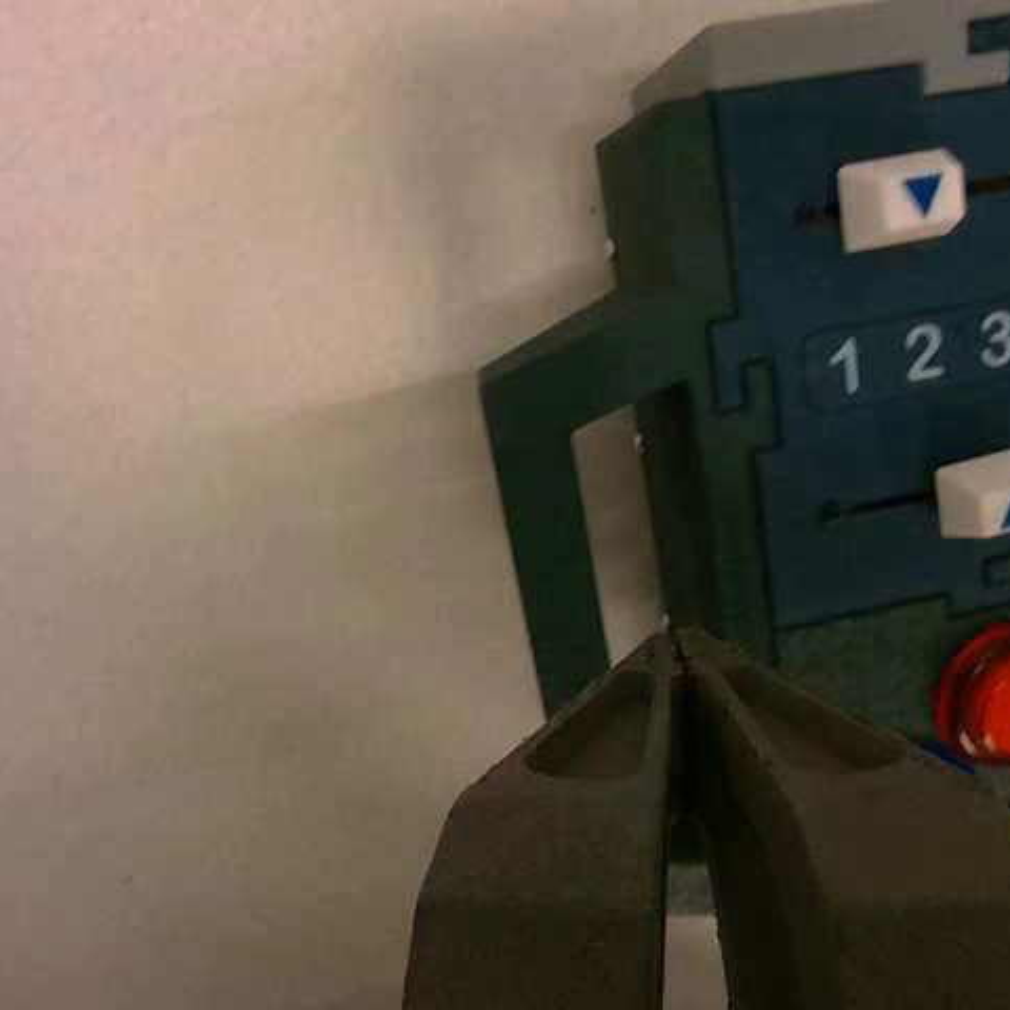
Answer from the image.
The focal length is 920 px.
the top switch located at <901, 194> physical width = 1.4 cm
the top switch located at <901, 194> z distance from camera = 15.3 cm
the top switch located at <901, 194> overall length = 2.1 cm
